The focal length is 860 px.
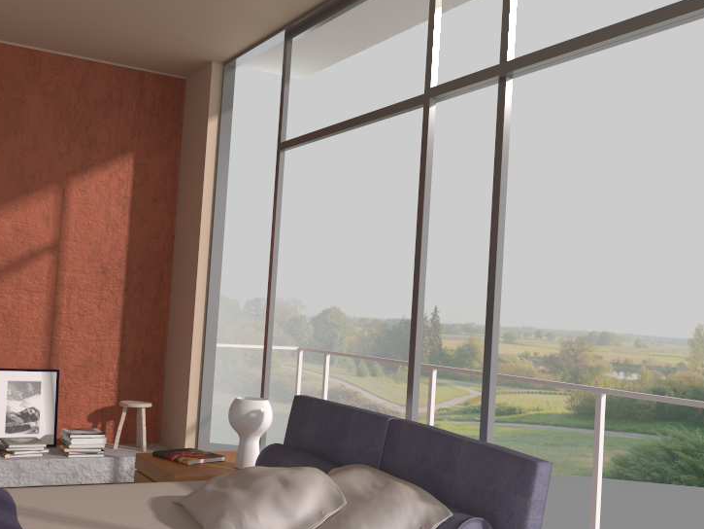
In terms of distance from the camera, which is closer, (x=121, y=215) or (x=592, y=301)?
(x=121, y=215)

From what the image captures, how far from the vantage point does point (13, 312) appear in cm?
617

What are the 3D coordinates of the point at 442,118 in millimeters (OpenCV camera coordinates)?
(2422, -3920, 23171)

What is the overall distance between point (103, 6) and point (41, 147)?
1419 millimetres

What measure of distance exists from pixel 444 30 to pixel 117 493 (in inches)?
843

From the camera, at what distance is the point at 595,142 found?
22458 millimetres

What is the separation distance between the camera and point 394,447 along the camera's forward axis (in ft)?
10.6

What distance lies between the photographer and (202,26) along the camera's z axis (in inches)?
221

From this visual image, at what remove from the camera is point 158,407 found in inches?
263

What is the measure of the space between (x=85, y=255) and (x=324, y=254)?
1705 cm

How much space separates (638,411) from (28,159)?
1882 centimetres

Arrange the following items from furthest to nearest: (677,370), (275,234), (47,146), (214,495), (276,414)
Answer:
(276,414) → (677,370) → (47,146) → (275,234) → (214,495)

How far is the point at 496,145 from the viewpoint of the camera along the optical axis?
3617 millimetres

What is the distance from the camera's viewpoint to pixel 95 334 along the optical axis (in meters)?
6.46

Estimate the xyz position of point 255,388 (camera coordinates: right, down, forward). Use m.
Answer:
(-2.63, 3.39, 23.49)

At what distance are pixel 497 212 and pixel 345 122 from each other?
1.49 m

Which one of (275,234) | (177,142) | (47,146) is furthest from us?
(177,142)

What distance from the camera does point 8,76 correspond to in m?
6.19

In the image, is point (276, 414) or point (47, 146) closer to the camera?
point (47, 146)

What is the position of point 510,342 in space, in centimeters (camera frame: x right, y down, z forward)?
(412, 204, 2246)

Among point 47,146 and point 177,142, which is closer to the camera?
point 47,146

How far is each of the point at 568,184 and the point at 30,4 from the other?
739 inches

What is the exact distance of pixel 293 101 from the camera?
2388 cm
